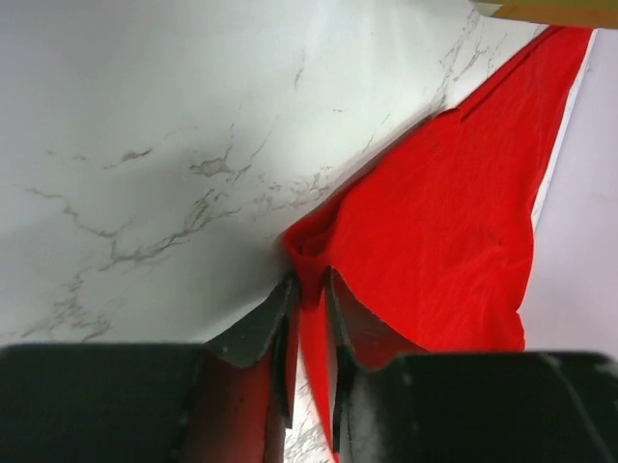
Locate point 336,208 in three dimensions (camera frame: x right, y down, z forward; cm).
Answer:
(0.9, -1.0, 15.3)

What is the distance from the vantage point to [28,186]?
0.248ft

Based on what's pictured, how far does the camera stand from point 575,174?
443 mm

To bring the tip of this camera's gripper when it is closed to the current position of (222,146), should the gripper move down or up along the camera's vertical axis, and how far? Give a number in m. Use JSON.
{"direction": "up", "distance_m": 0.043}

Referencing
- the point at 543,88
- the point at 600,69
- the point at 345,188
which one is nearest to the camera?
the point at 345,188

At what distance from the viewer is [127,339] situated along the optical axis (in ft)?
0.35

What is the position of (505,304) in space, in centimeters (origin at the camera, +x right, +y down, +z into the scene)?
(23.1, 8.6, 45.5)

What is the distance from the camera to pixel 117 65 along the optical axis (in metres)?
0.08

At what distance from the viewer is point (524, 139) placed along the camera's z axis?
0.964 ft

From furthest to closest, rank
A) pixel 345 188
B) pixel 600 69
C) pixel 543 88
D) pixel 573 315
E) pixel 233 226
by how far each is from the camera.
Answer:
pixel 573 315
pixel 600 69
pixel 543 88
pixel 345 188
pixel 233 226

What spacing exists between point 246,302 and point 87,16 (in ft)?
0.31

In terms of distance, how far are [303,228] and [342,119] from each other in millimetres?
43

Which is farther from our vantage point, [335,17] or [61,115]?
[335,17]

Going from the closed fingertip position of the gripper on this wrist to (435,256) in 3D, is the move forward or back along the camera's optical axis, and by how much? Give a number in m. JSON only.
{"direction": "forward", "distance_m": 0.098}

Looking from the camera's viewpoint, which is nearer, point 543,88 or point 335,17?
point 335,17

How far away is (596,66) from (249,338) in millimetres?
459

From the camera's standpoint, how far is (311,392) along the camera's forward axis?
200 mm

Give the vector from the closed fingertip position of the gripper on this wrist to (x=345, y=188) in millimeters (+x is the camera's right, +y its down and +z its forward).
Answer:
(14, -37, 7)

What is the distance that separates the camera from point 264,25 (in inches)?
3.97

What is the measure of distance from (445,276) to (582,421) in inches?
10.14

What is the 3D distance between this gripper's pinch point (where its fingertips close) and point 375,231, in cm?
4.7

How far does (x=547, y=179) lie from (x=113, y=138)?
1.639 ft

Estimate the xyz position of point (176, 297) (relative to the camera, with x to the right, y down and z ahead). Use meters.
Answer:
(-0.041, 0.019, 0.113)

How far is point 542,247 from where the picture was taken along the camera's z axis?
0.52m

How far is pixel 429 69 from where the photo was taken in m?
0.17

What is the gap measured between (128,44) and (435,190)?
0.17 metres

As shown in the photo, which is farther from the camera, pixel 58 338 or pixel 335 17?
pixel 335 17
